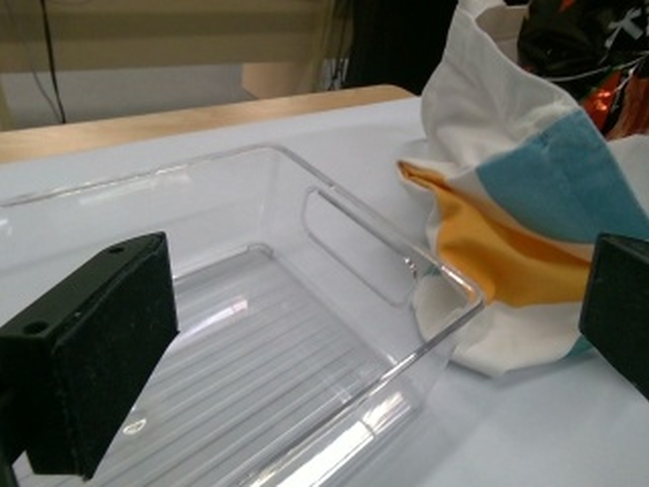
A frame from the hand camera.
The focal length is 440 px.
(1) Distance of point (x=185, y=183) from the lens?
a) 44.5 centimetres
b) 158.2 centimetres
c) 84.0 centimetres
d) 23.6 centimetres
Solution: d
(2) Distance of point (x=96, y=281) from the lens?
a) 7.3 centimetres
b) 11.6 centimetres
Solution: a
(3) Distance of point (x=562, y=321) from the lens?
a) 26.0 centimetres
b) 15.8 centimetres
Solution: a
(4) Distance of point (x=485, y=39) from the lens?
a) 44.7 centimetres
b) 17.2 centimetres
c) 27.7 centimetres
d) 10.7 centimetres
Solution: c
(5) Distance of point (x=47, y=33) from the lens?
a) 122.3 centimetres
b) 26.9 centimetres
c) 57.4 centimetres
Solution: a
